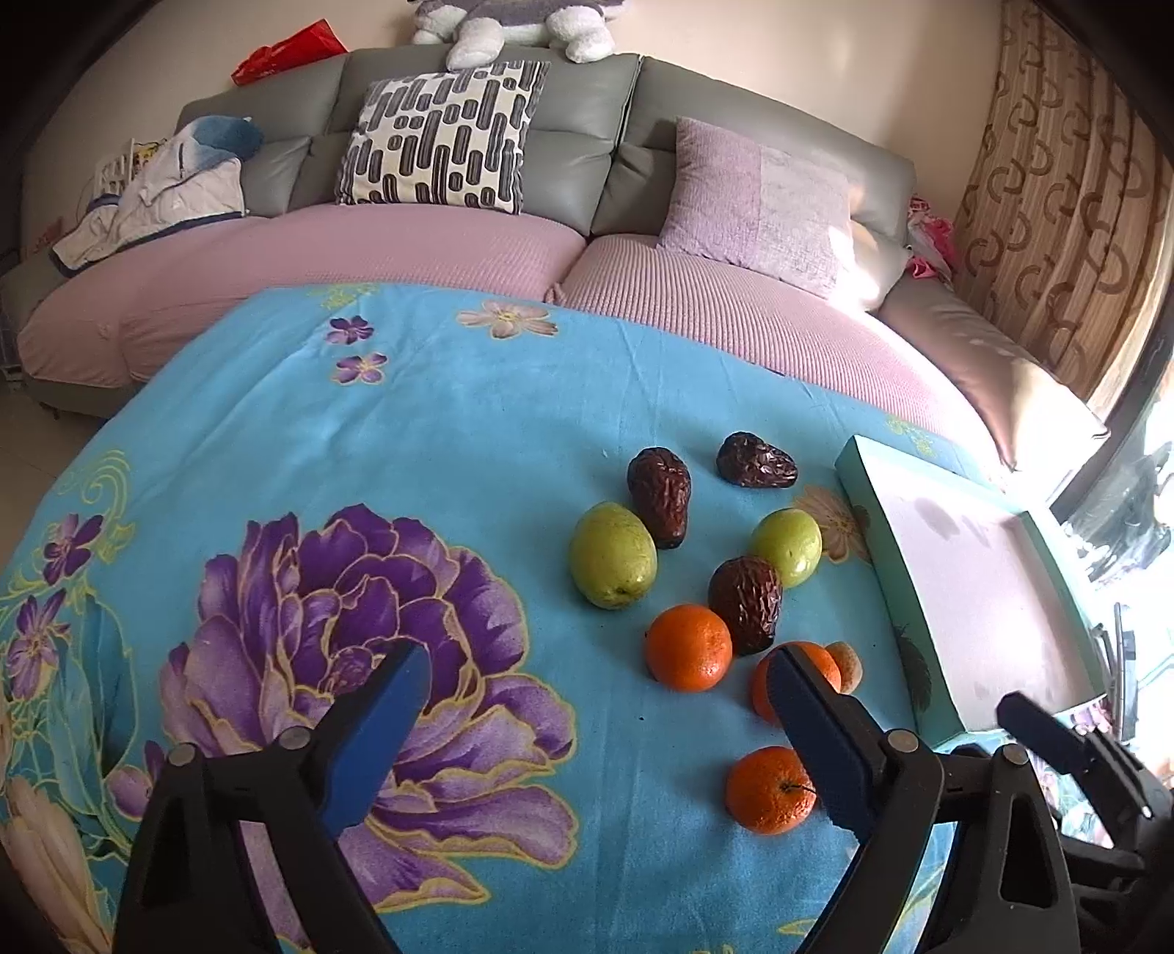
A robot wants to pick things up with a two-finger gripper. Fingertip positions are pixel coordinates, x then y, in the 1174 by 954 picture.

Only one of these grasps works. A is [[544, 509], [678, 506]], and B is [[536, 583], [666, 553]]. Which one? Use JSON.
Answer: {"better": "B", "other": "slips"}

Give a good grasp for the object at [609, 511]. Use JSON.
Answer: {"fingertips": [[543, 572], [661, 557]]}

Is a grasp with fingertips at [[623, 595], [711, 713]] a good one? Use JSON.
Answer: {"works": false, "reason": "blocked"}

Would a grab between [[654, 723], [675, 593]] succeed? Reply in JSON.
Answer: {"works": true}

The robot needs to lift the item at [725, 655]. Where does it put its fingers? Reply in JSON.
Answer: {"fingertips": [[675, 591], [716, 728]]}

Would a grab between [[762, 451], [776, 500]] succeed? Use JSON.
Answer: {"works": true}

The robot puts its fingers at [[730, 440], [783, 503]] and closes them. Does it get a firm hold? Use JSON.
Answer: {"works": true}

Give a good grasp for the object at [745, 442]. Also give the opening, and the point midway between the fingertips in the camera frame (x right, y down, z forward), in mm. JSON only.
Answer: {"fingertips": [[704, 457], [802, 480]], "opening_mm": 76, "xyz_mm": [105, -32, 279]}

